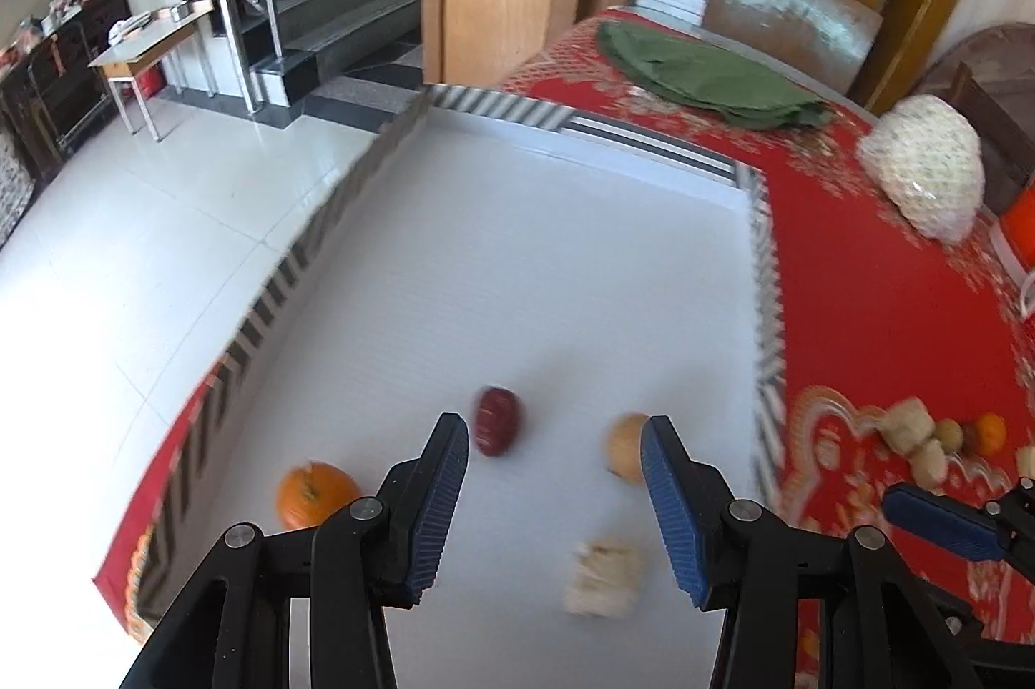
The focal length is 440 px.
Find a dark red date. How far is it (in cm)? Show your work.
Pixel: (498, 421)
Edge pixels: (489, 456), (503, 388)
Span in pixels = sqrt((503 - 489)^2 + (456 - 388)^2) = 69 px
Real span ≈ 2.7 cm
Distance from the camera = focal length * real span / span in pixels = 440 * 2.7 / 69 = 17.2 cm
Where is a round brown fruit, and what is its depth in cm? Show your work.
Pixel: (624, 447)
Edge pixels: (621, 479), (628, 413)
Span in pixels = sqrt((628 - 621)^2 + (479 - 413)^2) = 66 px
Real span ≈ 2.6 cm
Distance from the camera = focal length * real span / span in pixels = 440 * 2.6 / 66 = 17.3 cm
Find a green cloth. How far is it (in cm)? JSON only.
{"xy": [709, 78], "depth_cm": 35.4}
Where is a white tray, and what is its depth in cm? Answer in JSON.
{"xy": [530, 242], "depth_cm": 23.1}
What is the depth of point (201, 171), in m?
1.250
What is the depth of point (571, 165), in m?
0.267
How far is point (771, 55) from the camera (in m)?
0.760
